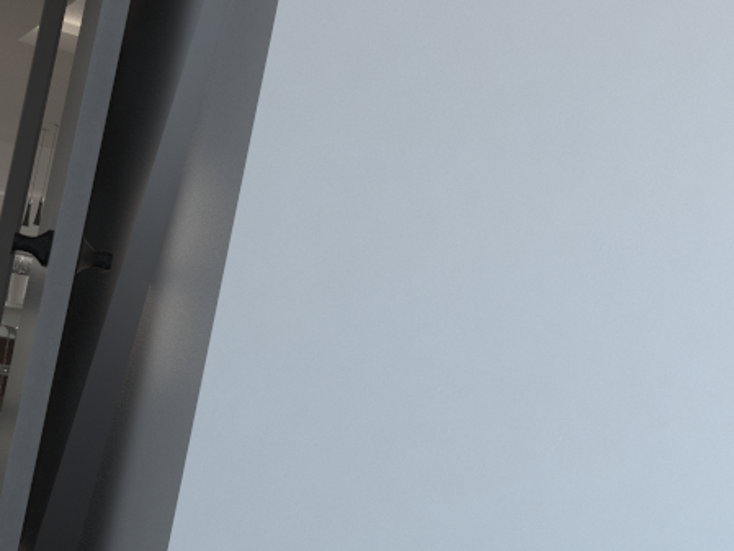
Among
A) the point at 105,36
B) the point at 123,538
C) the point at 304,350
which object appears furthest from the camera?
the point at 105,36

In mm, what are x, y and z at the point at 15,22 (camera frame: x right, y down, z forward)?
(-1951, -1403, 8194)

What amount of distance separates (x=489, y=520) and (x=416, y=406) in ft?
0.57

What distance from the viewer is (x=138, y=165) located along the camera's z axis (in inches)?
98.8

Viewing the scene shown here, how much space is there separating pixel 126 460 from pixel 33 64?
327 centimetres

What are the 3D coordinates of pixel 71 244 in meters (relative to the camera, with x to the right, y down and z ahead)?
(-0.45, -0.05, 2.22)

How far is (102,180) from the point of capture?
116 inches

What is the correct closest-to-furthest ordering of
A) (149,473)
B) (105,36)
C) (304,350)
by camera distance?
(304,350)
(149,473)
(105,36)

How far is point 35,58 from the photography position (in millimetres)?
5262

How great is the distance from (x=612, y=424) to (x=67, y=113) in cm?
140

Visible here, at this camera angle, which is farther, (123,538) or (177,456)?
(123,538)

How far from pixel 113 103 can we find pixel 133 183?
1.81 feet

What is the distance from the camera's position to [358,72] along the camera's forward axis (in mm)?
1735

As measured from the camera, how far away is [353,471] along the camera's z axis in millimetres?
1720

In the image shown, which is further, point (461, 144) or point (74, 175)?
point (74, 175)

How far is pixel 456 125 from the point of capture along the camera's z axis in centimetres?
177

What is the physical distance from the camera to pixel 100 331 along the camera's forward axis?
99.6 inches

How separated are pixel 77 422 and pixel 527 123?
1.19 meters

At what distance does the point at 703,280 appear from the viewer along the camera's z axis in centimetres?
186

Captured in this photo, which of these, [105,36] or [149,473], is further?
[105,36]

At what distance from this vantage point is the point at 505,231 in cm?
178

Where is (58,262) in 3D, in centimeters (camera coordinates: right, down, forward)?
(-47, -2, 221)

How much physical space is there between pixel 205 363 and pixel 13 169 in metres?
3.75
